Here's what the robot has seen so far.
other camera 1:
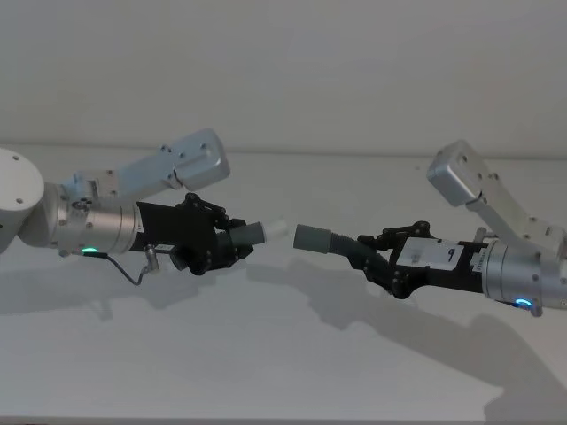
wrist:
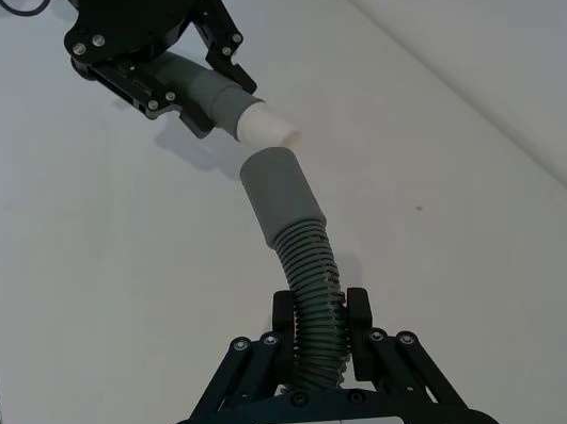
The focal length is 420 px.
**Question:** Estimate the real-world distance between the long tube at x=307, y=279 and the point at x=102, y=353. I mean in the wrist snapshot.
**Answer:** It comes to 0.178 meters.

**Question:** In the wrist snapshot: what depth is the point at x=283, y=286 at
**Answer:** Close to 0.298 meters.

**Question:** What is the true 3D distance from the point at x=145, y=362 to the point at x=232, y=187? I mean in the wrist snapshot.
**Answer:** About 0.148 meters.

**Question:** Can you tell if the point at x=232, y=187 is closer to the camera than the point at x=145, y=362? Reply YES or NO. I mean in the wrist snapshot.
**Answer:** NO

